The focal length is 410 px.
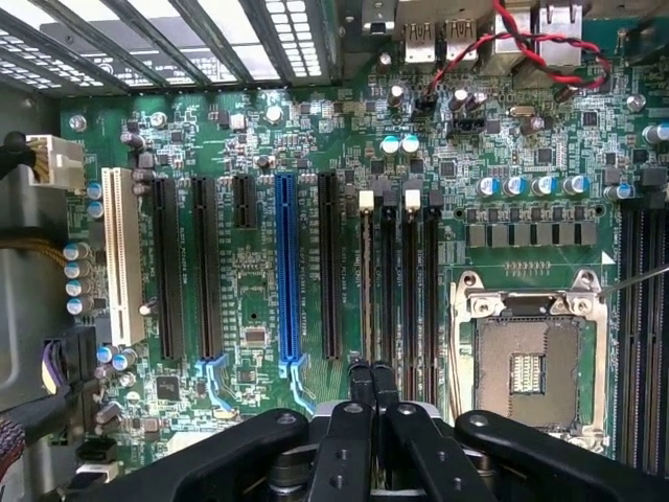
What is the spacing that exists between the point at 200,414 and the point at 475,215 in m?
0.172

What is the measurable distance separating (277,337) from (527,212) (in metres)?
0.137

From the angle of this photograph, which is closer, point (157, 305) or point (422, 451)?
point (422, 451)

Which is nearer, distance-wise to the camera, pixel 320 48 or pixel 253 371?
pixel 320 48

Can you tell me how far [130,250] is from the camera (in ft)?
0.649

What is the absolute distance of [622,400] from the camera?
20.0 cm

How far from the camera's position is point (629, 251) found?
190mm

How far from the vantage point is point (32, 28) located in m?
0.139

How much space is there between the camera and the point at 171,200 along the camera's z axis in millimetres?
201

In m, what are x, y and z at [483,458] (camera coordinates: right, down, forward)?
(0.035, 0.048, 0.096)

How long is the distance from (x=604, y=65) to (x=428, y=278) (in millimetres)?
128

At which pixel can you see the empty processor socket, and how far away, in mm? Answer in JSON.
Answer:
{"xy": [531, 368], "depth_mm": 201}

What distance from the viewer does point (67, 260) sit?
0.208 m

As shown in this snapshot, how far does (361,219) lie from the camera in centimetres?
19.5

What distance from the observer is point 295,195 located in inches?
7.87

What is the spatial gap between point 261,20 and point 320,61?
3.9cm

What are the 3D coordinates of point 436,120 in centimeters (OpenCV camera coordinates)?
(4.9, -6.5, 19.6)

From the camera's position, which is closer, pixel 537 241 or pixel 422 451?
pixel 422 451
